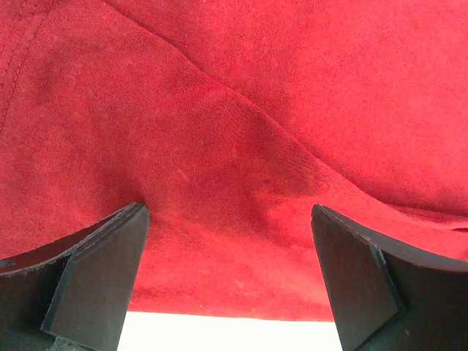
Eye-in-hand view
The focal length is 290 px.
whats the distance gripper tips -> the red fabric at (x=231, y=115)
Use m. Round it.
Around 0.05 meters

